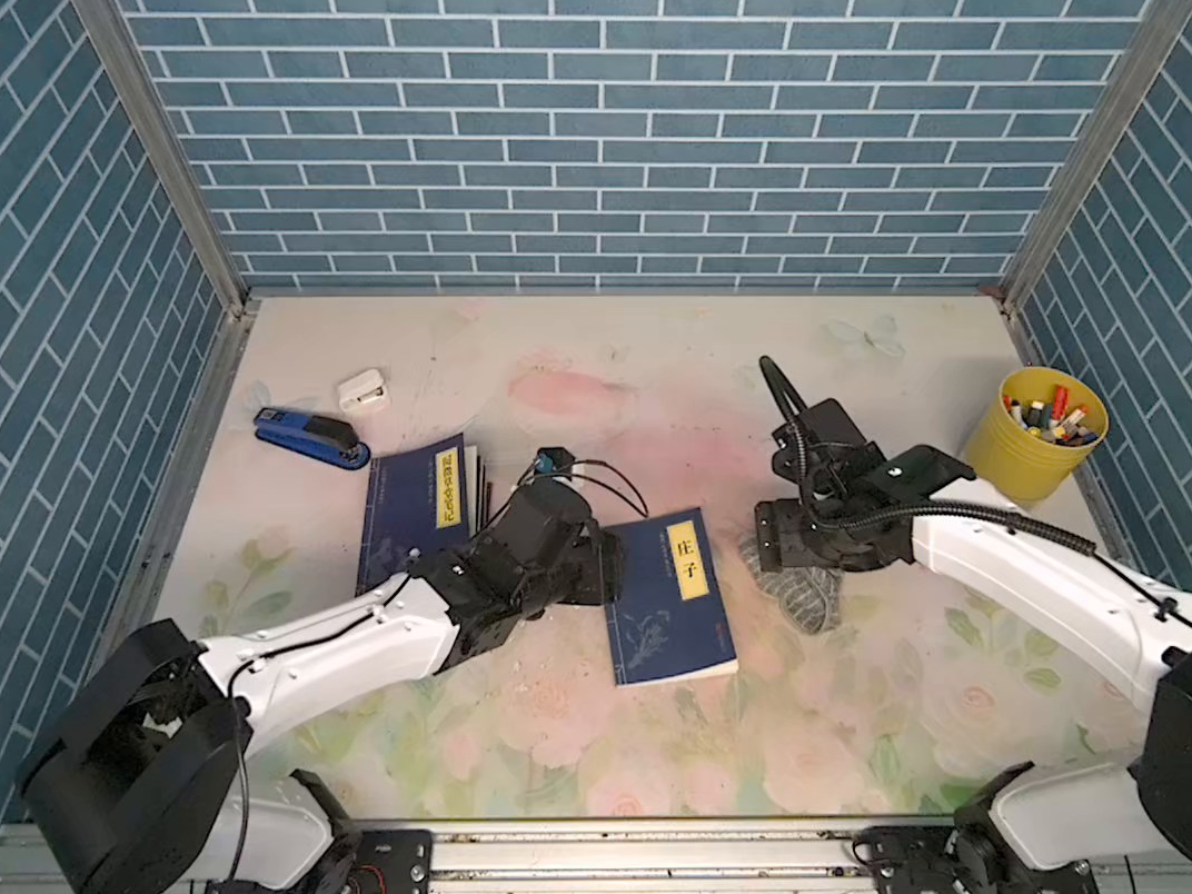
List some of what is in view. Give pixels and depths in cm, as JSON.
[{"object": "yellow pen cup", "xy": [1005, 457], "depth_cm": 91.6}, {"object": "pens in cup", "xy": [1053, 421], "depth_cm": 95.9}, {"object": "blue black stapler", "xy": [331, 439], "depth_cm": 102.0}]
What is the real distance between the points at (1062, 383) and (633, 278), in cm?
59.6
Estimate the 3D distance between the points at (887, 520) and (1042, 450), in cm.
39.9
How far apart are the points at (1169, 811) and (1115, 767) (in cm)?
7.3
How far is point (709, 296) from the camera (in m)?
1.259
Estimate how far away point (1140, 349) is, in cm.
99.7
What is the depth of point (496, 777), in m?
0.810
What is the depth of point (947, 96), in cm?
102.2
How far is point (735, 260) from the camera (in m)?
1.232
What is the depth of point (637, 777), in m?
0.811
